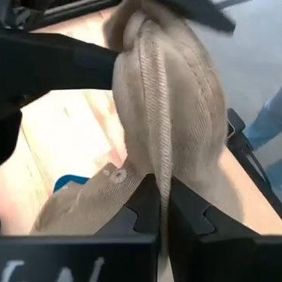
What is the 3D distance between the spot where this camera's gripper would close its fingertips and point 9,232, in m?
0.379

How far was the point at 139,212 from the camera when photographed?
0.070 m

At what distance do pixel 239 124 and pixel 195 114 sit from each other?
0.408 meters

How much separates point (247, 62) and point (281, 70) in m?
0.242

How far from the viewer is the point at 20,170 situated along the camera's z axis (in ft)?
1.445

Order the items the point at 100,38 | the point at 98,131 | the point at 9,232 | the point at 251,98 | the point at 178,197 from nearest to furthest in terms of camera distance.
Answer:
1. the point at 178,197
2. the point at 9,232
3. the point at 98,131
4. the point at 100,38
5. the point at 251,98

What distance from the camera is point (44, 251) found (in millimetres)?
34

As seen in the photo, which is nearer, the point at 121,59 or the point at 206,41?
the point at 121,59

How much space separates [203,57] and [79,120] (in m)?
0.431

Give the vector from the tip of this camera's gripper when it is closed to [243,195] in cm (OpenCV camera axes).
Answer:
(17.8, 8.0, 35.2)

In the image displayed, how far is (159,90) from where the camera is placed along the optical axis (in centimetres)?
8.5

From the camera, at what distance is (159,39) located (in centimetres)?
9.2

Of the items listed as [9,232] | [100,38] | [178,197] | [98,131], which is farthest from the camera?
[100,38]

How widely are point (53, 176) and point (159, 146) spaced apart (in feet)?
1.302

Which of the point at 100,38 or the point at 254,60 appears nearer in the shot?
the point at 100,38

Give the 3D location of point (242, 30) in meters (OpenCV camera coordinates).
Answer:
(0.765, -0.838, 1.923)

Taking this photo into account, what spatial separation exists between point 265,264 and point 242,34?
7.109 feet

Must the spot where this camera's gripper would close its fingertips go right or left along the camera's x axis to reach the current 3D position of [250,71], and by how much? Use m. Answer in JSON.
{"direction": "right", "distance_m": 0.737}

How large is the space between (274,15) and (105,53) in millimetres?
2435

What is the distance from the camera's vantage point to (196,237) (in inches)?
2.36

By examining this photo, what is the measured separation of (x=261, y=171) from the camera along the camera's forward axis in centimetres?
48.0

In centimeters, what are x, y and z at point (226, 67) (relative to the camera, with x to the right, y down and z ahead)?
(57.7, -49.8, 173.3)

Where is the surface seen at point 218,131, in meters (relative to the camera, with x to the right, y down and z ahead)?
(0.029, -0.004, 0.097)

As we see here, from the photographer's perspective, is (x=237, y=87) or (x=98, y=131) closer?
(x=98, y=131)

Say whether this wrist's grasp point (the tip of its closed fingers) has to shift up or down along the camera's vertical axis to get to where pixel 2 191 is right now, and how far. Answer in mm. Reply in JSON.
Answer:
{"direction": "down", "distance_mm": 65}

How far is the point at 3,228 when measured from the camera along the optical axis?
0.396m

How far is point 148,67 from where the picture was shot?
0.288 ft
